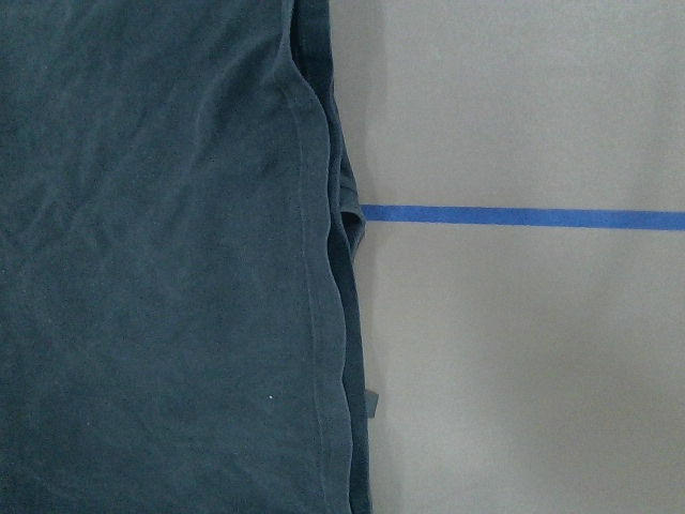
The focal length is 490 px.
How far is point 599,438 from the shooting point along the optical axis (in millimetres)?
283

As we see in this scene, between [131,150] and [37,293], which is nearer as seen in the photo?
[131,150]

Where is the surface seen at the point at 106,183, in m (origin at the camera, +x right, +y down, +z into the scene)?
(-0.161, -0.049, 0.335)

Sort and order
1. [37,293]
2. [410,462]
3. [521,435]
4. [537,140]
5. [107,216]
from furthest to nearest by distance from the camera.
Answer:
[37,293] → [107,216] → [410,462] → [521,435] → [537,140]

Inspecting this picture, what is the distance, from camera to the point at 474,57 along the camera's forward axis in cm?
27.0

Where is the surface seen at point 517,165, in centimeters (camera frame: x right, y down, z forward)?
(9.6, -5.0, 27.2)

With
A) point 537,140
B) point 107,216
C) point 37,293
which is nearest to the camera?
point 537,140

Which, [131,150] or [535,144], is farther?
[131,150]

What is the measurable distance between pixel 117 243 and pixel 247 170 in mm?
112

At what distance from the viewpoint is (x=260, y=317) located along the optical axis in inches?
12.59

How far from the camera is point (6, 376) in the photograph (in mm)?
385

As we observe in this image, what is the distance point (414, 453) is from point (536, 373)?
3.63 inches

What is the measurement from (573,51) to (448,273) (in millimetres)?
134

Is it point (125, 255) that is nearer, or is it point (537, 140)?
point (537, 140)

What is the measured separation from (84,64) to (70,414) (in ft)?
0.835

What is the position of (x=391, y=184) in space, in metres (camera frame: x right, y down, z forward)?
(0.028, -0.042, 0.292)

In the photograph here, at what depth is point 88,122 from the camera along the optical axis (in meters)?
0.332

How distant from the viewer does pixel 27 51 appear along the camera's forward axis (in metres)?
0.335

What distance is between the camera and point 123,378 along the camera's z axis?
358mm

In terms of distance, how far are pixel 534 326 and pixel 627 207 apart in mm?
81

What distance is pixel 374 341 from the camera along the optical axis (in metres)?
0.309

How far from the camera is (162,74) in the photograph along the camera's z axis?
314mm

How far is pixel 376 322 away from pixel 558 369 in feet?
0.354
